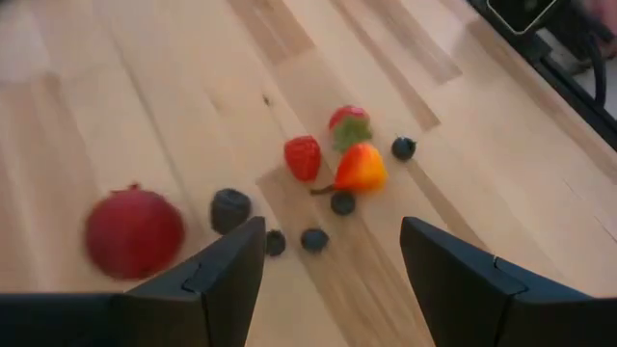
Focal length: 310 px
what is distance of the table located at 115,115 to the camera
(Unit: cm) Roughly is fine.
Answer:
21 centimeters.
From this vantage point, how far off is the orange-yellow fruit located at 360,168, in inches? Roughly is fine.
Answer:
7 inches.
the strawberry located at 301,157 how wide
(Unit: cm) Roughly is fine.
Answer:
2 centimeters.
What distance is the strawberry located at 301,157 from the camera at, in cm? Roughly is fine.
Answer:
19 centimeters.
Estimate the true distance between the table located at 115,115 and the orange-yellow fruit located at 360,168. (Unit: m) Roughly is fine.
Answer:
0.17 meters.
